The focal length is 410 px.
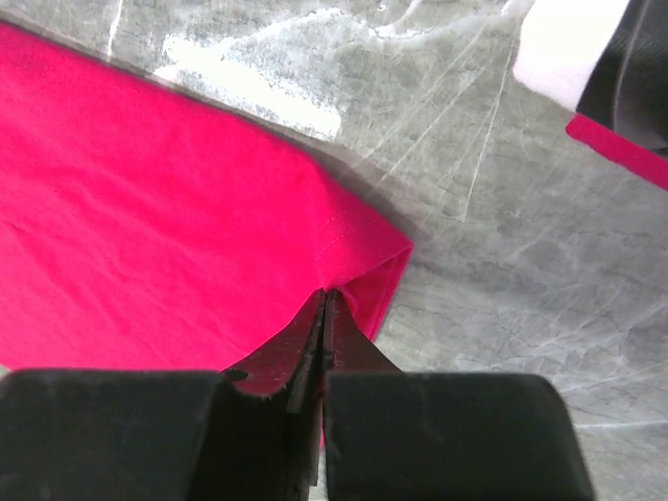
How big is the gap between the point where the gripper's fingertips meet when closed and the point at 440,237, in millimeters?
49

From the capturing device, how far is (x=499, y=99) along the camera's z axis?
0.13m

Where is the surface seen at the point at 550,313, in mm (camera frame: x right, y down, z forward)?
(80, 25, 156)

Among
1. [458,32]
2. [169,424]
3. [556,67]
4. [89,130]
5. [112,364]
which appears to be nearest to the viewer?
[169,424]

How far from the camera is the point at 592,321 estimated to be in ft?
0.50

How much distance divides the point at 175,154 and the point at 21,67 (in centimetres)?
8.2

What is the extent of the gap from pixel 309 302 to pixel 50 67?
159mm

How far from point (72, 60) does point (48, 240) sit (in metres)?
0.12

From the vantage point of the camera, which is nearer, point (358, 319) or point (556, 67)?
point (556, 67)

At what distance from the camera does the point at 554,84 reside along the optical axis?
3.34 inches

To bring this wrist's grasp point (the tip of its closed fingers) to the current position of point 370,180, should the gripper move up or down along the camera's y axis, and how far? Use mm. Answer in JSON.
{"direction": "up", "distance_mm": 44}

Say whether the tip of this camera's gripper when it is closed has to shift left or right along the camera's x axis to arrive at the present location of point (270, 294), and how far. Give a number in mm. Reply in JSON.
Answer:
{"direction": "left", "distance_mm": 30}

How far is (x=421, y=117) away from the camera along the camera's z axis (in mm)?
137

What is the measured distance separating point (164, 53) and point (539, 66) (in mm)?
139

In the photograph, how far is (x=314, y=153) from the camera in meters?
0.16

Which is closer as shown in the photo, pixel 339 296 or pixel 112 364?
pixel 339 296

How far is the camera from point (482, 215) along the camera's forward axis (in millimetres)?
147

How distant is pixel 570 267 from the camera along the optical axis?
14.5cm

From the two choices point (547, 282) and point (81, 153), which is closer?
point (547, 282)

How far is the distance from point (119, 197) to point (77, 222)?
1.60 inches

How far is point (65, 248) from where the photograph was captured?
0.789 ft

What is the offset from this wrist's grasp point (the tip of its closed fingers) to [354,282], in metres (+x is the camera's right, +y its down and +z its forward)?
(0.010, -0.005, 0.016)

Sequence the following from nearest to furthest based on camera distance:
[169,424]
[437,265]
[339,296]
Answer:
[169,424], [339,296], [437,265]

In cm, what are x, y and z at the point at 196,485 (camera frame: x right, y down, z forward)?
(-1.1, 1.8, 3.1)

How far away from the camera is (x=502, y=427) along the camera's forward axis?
3.1cm

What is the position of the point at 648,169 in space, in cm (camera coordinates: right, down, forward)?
(7.9, -2.0, 10.4)

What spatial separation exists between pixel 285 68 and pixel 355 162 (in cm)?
4.1
